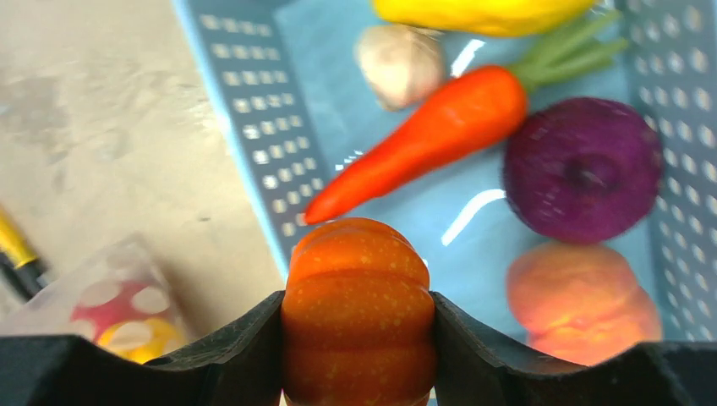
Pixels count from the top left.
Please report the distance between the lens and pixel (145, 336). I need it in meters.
The estimated depth of pixel (145, 336) from the camera is 0.290 m.
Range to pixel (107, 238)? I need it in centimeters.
The estimated depth of pixel (107, 238) from the camera is 37.9 cm.
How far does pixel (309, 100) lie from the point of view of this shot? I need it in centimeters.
Pixel (309, 100) appears at a camera distance of 25.9 cm.
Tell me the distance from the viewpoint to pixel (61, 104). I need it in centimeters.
The z-distance from the camera to pixel (61, 104) is 33.6 cm.
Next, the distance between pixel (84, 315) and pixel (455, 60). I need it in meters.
Measured in 3D, the distance from pixel (84, 315) to pixel (455, 60) is 0.342 m.
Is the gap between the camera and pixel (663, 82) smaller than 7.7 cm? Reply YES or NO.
NO.
